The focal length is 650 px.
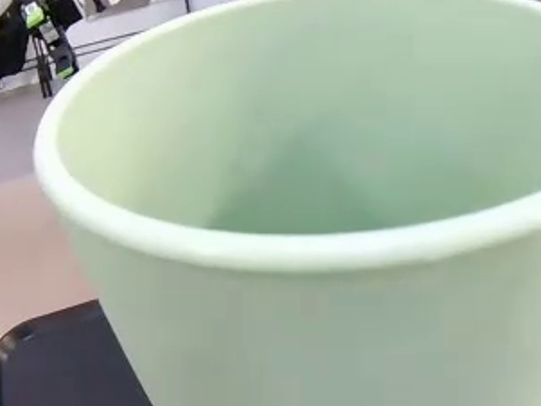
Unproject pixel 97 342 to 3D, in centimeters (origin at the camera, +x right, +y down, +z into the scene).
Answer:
(-19.1, 14.9, 68.8)

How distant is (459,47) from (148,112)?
53 mm

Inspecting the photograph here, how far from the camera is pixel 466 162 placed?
0.114 metres

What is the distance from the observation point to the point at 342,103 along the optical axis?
119mm

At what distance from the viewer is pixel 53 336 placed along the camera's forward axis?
0.704 meters

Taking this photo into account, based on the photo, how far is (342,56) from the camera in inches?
4.53

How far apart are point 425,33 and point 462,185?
29 millimetres

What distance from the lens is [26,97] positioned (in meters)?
3.957

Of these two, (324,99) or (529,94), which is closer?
(529,94)

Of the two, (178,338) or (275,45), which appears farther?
(275,45)

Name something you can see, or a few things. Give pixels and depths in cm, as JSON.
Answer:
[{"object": "held mint cup", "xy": [358, 313], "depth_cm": 5.6}]

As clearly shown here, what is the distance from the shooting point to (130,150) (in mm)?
101

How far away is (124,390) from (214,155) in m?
0.558

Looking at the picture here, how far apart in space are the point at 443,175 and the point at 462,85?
0.72 inches

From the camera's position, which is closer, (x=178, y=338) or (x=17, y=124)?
(x=178, y=338)

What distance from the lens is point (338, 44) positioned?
0.375 feet

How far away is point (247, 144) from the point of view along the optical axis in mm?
119

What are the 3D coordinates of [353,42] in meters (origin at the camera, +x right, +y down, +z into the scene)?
(0.014, -0.029, 0.114)
